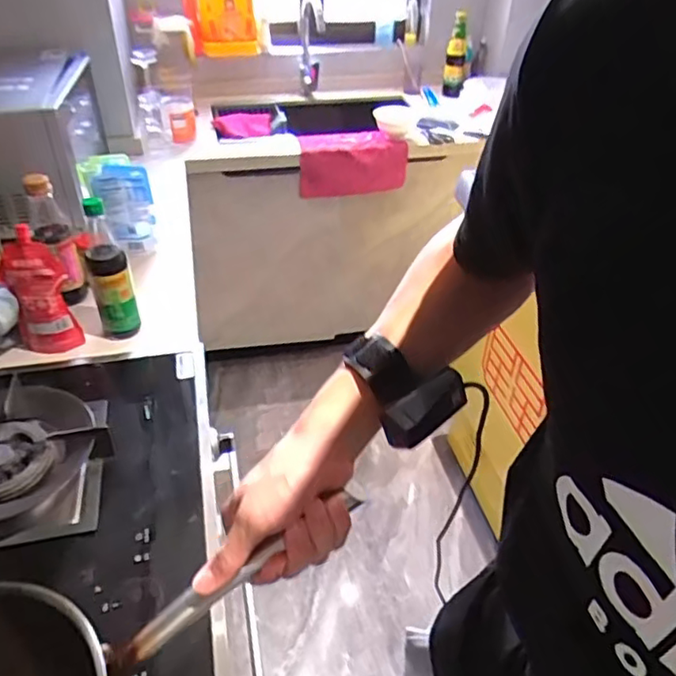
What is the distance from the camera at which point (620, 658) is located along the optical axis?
0.994 ft

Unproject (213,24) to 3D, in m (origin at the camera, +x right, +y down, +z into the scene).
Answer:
(-0.388, -0.974, 1.855)

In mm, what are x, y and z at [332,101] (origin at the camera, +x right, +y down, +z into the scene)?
(-21, -838, 2115)

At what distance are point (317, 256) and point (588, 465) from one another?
1651 mm

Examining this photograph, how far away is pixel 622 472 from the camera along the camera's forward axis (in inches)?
10.53

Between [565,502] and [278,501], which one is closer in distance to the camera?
[565,502]

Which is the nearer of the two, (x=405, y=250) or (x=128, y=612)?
(x=128, y=612)

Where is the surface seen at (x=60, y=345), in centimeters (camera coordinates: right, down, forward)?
(-47.7, 1.3, 102.5)

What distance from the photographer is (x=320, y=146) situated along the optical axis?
1.745 m

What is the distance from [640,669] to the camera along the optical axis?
292 mm

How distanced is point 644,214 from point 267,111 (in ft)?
5.855

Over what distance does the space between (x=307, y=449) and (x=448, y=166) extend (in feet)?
5.225

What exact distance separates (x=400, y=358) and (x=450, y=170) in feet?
5.022

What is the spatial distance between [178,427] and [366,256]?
115.2cm

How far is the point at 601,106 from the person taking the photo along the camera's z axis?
0.845 feet

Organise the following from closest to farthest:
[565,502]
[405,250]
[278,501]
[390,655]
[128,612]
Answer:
1. [565,502]
2. [278,501]
3. [128,612]
4. [390,655]
5. [405,250]

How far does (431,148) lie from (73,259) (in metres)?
1.137

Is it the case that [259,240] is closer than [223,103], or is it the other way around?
[259,240]

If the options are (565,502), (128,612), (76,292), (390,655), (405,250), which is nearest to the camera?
(565,502)

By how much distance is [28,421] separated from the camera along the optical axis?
0.861 metres

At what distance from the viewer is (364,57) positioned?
205.8 centimetres

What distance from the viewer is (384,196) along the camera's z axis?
186.6cm

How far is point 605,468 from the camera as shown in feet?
0.899
